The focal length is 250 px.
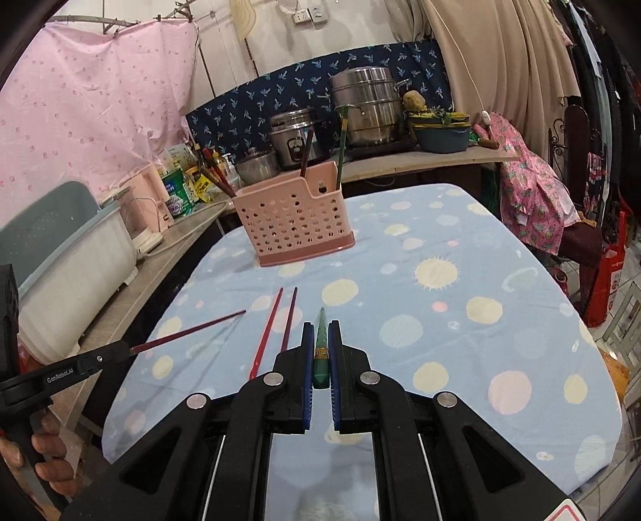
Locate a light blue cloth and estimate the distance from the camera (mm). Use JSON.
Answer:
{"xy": [461, 301], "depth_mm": 267}

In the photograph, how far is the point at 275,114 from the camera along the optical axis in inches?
43.41

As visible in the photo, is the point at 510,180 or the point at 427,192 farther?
the point at 510,180

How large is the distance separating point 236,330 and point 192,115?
1.367 m

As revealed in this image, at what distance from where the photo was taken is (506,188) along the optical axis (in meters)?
0.730

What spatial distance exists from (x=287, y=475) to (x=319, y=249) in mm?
356

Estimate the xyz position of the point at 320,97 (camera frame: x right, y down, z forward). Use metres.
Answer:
(-0.009, -0.869, 1.036)

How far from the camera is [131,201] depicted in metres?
0.610

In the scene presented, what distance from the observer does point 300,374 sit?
0.260 feet

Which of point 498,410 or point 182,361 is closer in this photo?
point 498,410

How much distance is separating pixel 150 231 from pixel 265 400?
81.6 cm

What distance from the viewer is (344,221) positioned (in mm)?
419

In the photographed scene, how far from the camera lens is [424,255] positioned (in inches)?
14.06

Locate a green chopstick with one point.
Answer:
(321, 341)

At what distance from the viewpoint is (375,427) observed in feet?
0.199

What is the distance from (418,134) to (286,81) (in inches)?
28.82

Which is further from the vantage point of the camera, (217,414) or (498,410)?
(498,410)

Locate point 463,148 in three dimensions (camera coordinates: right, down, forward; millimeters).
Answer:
(526, -449, 734)

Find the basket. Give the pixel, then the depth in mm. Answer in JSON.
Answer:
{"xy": [293, 219], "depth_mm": 408}

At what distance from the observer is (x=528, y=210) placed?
0.691 m
